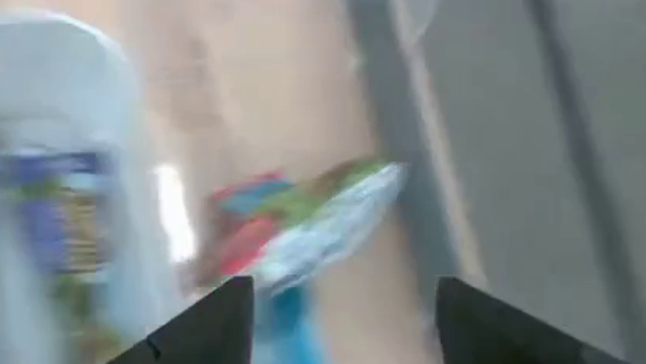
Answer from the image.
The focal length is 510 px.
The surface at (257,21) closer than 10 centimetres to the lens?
No
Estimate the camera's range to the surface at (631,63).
184 centimetres
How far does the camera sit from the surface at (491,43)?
156 centimetres
